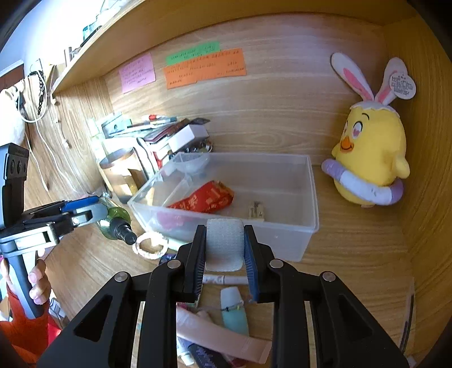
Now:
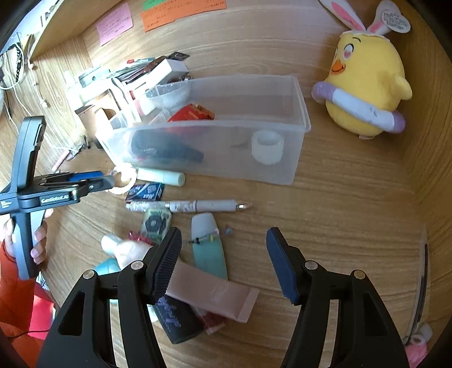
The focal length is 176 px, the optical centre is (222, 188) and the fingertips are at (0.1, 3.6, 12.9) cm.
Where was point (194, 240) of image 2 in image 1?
[224, 309]
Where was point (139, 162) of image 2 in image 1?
[169, 233]
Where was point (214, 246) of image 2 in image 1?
[240, 313]
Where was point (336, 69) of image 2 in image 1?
[345, 146]
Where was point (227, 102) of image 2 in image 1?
[245, 177]
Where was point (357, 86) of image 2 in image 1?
[362, 165]
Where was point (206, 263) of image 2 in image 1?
[234, 326]
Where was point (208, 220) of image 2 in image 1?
[235, 292]
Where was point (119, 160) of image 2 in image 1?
[149, 227]
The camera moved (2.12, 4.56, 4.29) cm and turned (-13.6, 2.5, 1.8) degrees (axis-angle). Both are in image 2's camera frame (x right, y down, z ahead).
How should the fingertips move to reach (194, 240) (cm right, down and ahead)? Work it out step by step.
In image 1: (224, 309)
Lens distortion: too large to triangulate
Depth ≈ 13.8 cm
Right of the camera ≈ -2.3 cm
Down from the camera ≈ 4.3 cm
Offset = (right, down, depth) - fingertips = (-2.3, 4.3, 13.8) - (0.1, 3.6, 12.9) = (-2.4, 0.7, 0.9) cm
Is that point where the fingertips would close? maybe
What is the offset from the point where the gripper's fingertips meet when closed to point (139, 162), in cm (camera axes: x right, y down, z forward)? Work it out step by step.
In image 1: (169, 233)
Lens distortion: too large to triangulate
Depth ≈ 22.0 cm
Right of the camera ≈ -11.4 cm
Down from the camera ≈ -3.5 cm
Offset = (right, down, depth) - fingertips = (-11.4, -3.5, 22.0) - (0.1, 3.6, 12.9) = (-11.5, -7.1, 9.1) cm
Is that point where the fingertips would close? no
